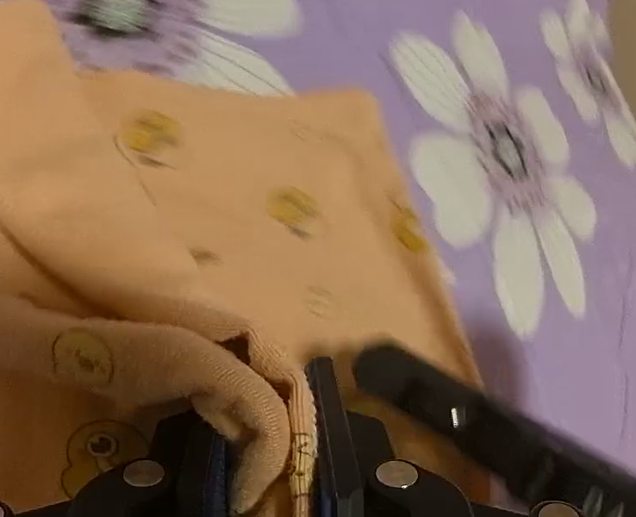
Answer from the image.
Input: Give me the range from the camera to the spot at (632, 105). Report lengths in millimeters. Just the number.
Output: 960
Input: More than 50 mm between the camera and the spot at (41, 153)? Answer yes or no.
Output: Yes
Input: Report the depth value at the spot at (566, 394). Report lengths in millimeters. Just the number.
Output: 314
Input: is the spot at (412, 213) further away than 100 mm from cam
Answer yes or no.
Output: Yes
